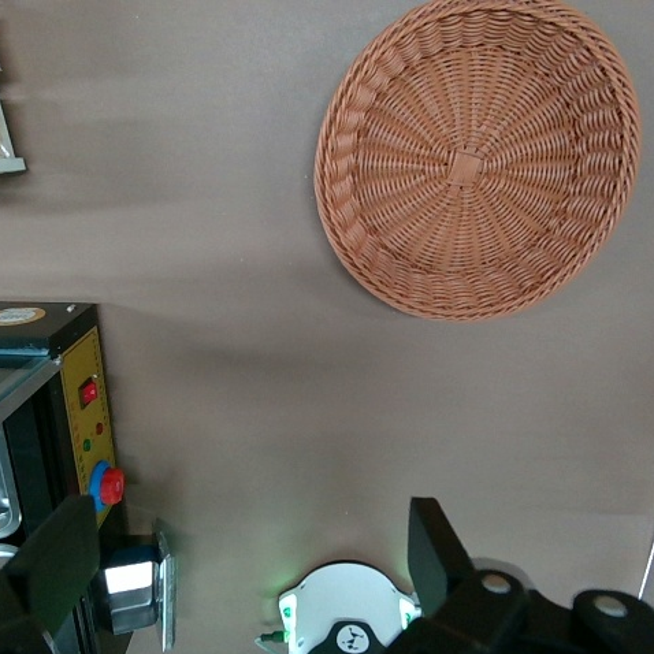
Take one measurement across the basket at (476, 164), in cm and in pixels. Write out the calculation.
Real size ~ 29.1 cm
Edge pixels: (316, 160), (638, 160)
Size in the image = 638 - 316 = 322 px
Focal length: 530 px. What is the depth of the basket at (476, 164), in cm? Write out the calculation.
Depth = focal length * real size / size in the image = 530 * 29.1 / 322 = 47.9 cm
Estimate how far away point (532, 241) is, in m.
0.547
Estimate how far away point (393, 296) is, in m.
0.540
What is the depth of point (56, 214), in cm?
57.5
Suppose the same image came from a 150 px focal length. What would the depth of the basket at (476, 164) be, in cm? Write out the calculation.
Depth = focal length * real size / size in the image = 150 * 29.1 / 322 = 13.6 cm
